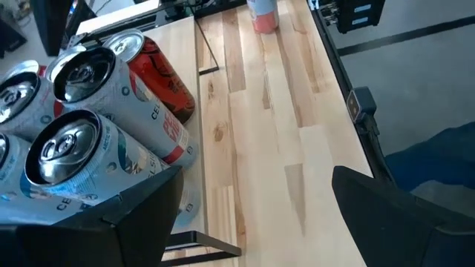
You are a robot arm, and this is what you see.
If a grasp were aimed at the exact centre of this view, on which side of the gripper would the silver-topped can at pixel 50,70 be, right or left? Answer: Left
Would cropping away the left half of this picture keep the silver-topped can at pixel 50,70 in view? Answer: No
